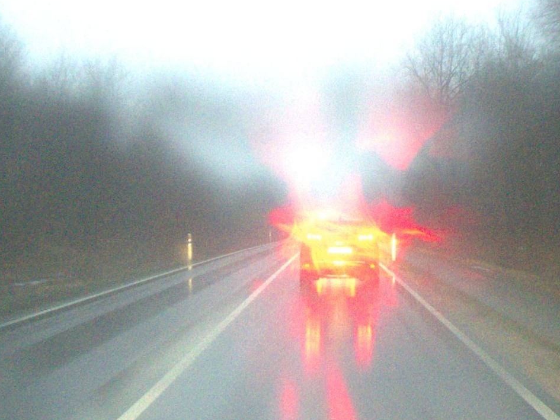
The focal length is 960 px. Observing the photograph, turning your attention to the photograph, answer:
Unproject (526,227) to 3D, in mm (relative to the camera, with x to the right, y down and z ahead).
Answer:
(11459, 769, 43808)

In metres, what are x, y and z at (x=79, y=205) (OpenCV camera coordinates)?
(-9.38, -0.21, 45.76)

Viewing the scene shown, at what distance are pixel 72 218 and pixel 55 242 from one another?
665 cm

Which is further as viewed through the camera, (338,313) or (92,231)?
(92,231)

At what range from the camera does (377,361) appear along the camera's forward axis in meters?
19.7

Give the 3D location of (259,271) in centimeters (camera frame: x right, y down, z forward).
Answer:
(-41, 120, 1988)

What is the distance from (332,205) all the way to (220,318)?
6.80 m

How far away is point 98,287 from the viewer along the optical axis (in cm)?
2325

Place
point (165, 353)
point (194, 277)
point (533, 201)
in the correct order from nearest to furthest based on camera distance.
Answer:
point (165, 353)
point (194, 277)
point (533, 201)

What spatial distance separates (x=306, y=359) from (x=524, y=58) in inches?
692

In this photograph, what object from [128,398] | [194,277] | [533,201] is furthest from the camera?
[533,201]

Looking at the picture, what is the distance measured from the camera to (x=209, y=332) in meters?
12.2

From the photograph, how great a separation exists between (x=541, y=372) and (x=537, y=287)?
14.7 meters

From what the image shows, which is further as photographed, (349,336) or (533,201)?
(533,201)

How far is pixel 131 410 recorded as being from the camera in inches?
296

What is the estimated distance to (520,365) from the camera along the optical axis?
10495 mm

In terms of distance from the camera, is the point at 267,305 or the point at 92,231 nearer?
the point at 267,305

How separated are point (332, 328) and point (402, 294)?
161 centimetres

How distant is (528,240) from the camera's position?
4393cm

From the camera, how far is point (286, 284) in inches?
780

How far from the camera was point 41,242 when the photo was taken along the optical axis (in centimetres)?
3967

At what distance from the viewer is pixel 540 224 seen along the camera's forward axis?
144 ft

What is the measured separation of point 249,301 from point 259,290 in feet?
8.24
